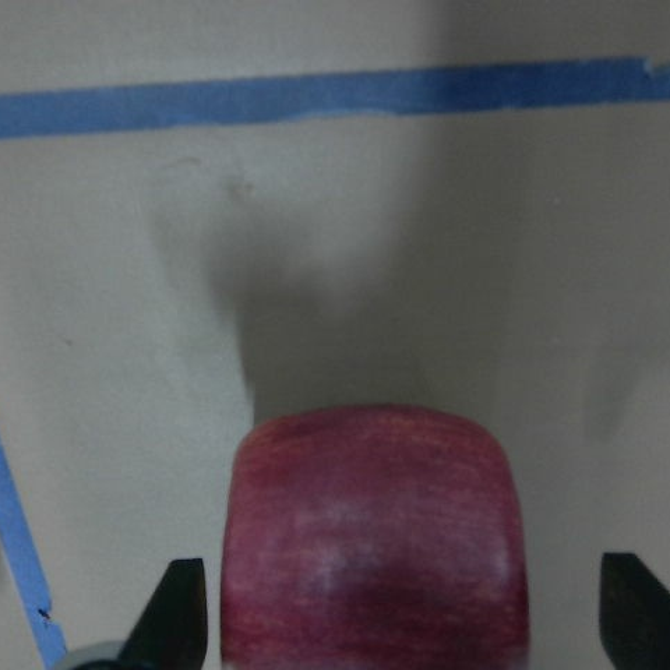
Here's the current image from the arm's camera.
How far apart are the jaw tips and the maroon apple located at (374, 554) (cm)?
3.8 cm in a straight line.
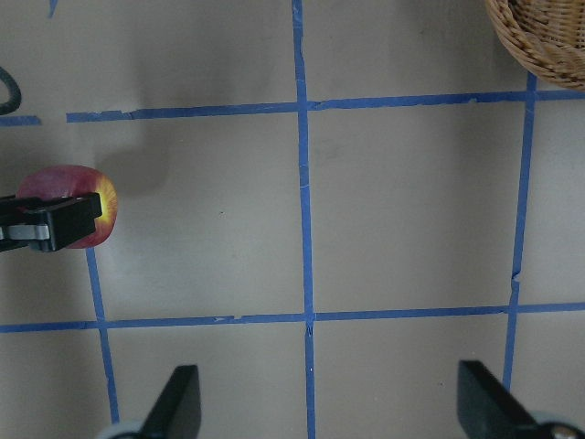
How far apart are the jaw tips and the red apple located at (64, 180) (cm)?
30.6 cm in a straight line.
